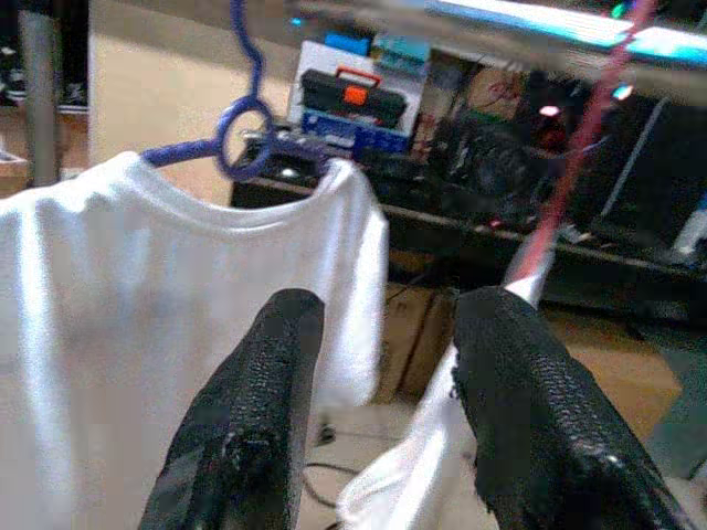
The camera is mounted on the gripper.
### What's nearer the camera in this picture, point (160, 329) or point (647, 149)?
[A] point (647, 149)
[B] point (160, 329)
B

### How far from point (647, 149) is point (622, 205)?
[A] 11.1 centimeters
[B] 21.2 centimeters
A

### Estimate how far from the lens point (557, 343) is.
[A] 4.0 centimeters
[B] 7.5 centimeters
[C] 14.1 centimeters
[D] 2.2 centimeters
B

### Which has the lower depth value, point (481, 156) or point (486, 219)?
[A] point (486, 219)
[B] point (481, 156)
A

